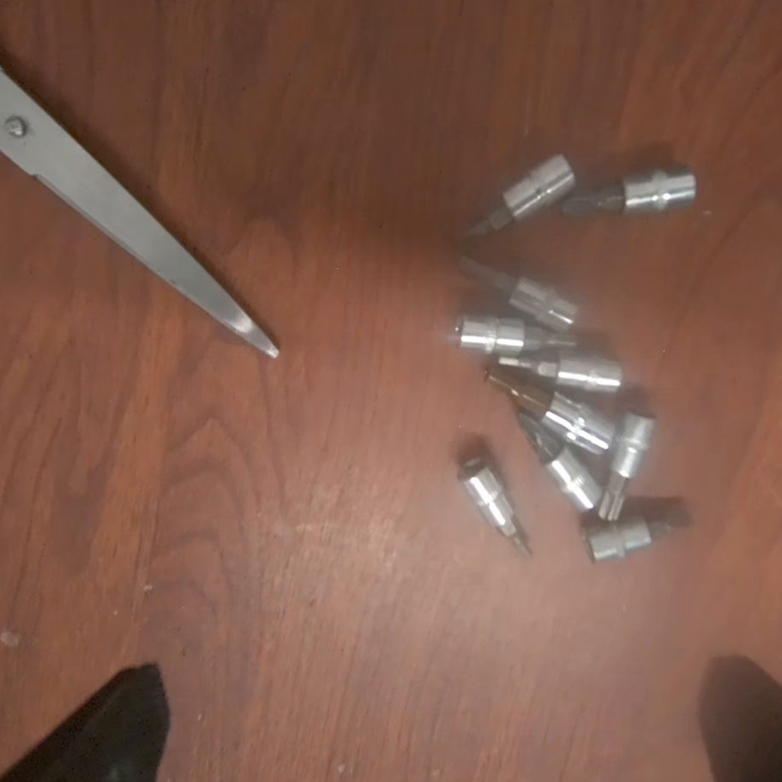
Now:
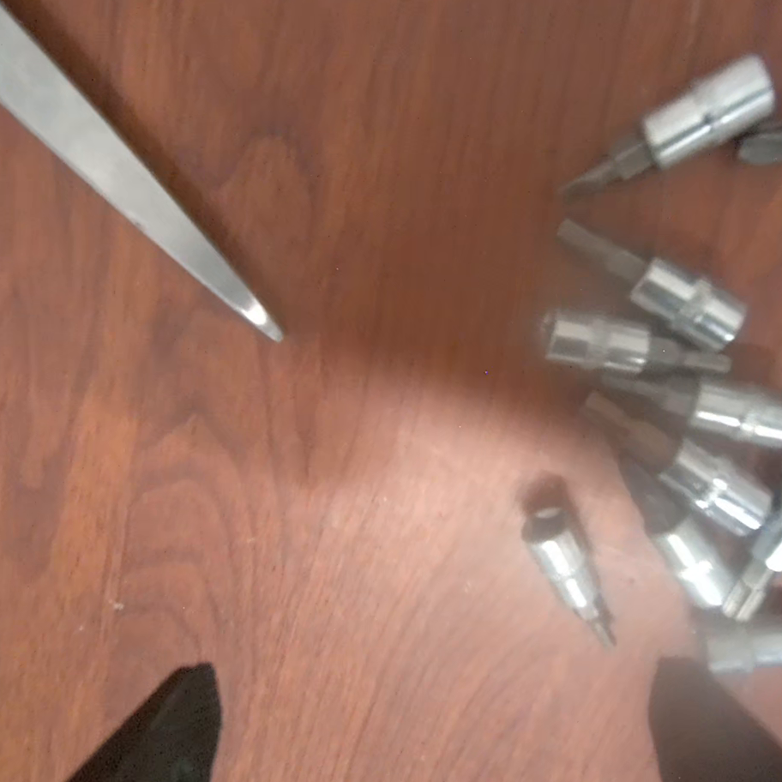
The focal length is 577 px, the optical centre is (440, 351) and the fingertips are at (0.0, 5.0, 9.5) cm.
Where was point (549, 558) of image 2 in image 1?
[476, 489]
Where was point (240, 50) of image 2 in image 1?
[241, 164]
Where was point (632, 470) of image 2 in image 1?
[525, 420]
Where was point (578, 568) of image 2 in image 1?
[497, 494]
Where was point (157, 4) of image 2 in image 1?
[184, 138]
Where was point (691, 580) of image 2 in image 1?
[572, 492]
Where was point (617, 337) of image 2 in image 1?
[504, 329]
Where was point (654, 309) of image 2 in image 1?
[525, 308]
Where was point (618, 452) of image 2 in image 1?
[516, 409]
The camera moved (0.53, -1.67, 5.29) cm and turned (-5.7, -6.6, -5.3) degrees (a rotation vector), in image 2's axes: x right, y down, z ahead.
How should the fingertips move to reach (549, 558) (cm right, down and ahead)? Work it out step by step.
Match in image 1: (476, 489)
Lens distortion: small
Corrected for the turn = (476, 489) rotated by (5.7, 6.6, 5.3) degrees = (532, 437)
Shift in y = 437 − 558 = -121 px
Pixels from centre = 437 − 351 = 86 px
Depth = (focal length × move down − pixels from centre × move ahead) / shift = (577 × (-1.67) − 86 × 5.29) / (-121) = (-963.59 − 454.94) / (-121) = -1418.53 / (-121) = 11.7 cm
Right of the camera ≈ 2.2 cm
Down from the camera ≈ 3.9 cm
From the fingertips = (right, down, depth) − fingertips = (2.2, 3.9, 11.7) − (0.0, 5.0, 9.5) = (2.2, -1.1, 2.2) cm
Would closing now pinch that exact spot? no
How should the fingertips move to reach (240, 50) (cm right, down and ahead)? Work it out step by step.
Match in image 1: (241, 164)
Lens distortion: small
Corrected for the turn = (241, 164) rotated by (5.7, 6.6, 5.3) degrees = (327, 90)
Shift in x = 327 − 240 = 87 px
Pixels from centre = 327 − 440 = -113 px
Depth = (focal length × move right − pixels from centre × move ahead) / shift = (577 × 0.53 − (-113) × 5.29) / 87 = (305.81 − (-597.77)) / 87 = 903.58 / 87 = 10.4 cm
Right of the camera ≈ -3.6 cm
Down from the camera ≈ -5.1 cm
From the fingertips = (right, down, depth) − fingertips = (-3.6, -5.1, 10.4) − (0.0, 5.0, 9.5) = (-3.6, -10.1, 0.9) cm
Would closing now pinch that exact spot? no
